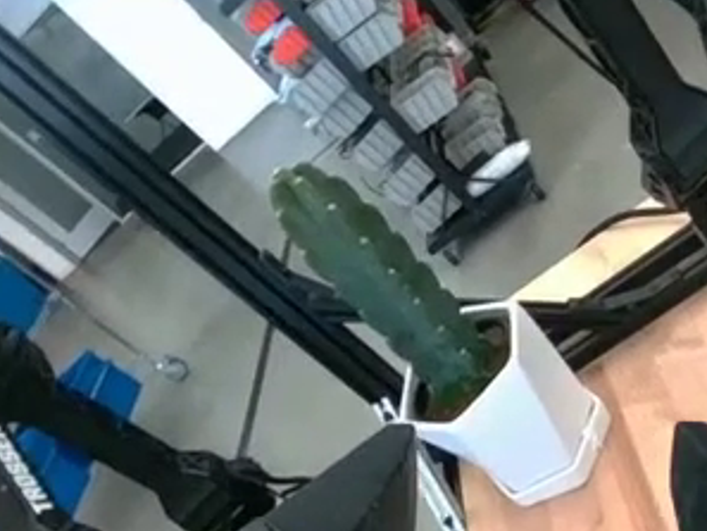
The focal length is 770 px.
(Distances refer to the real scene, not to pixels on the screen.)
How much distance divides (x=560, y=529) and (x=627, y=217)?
0.372m

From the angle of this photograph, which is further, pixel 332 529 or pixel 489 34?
pixel 489 34

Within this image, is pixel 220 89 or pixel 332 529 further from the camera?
pixel 220 89

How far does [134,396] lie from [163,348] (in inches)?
20.23

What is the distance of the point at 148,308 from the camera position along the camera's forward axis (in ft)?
16.124

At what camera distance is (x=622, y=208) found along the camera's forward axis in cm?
227.0

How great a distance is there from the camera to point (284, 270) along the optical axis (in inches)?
27.88

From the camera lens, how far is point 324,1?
8.538 ft

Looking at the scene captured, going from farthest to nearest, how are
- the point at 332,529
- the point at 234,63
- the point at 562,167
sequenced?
the point at 234,63, the point at 562,167, the point at 332,529

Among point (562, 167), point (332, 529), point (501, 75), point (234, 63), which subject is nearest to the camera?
point (332, 529)

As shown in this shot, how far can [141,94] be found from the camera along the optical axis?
4.793 metres

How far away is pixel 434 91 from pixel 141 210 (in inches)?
88.22

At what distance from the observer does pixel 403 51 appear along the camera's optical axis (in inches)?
114.95

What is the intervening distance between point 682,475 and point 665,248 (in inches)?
27.02

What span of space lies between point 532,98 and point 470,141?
2.248 ft

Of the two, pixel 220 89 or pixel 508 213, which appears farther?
pixel 220 89

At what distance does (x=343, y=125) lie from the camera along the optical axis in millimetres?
2814

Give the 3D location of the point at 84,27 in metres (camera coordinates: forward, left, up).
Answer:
(4.630, 1.462, 1.312)

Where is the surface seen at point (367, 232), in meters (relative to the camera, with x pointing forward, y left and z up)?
(0.587, -0.013, 0.024)

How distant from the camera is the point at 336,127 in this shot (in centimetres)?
281.5

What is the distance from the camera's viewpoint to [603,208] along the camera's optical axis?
2.340 meters

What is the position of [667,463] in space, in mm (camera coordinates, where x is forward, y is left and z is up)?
(583, -254, -159)

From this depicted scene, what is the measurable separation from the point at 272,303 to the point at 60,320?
13.728 ft
